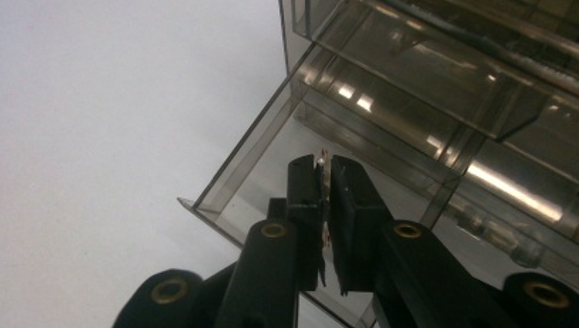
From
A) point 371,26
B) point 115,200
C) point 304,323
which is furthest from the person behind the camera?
point 115,200

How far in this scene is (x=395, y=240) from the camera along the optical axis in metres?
0.066

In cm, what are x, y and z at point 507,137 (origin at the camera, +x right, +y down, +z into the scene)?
(6.6, -0.8, 9.2)

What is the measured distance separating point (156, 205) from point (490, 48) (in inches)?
6.49

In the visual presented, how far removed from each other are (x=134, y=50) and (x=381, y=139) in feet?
0.551

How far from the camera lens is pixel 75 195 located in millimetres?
176

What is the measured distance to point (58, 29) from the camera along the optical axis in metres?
0.212

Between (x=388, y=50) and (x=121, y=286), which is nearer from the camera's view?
(x=388, y=50)

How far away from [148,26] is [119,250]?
5.75 inches

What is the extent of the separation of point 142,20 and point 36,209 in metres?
0.136

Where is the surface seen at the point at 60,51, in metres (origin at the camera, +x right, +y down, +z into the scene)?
(-0.153, -0.075, 0.207)

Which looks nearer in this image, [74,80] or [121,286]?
[121,286]

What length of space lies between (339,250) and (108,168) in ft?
0.509

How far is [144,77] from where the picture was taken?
0.645 feet

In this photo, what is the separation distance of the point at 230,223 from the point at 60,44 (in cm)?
17.2

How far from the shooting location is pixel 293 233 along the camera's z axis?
2.76 inches

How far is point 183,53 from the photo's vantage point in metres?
0.200

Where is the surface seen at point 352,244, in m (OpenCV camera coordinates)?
(0.016, 0.020, 0.076)

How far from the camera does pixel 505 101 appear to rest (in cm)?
8.3

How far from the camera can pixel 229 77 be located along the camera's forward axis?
0.193 metres

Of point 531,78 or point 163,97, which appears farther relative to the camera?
point 163,97

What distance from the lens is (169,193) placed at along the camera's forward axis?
0.173 m

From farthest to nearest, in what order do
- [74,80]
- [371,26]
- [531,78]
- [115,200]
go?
[74,80]
[115,200]
[371,26]
[531,78]
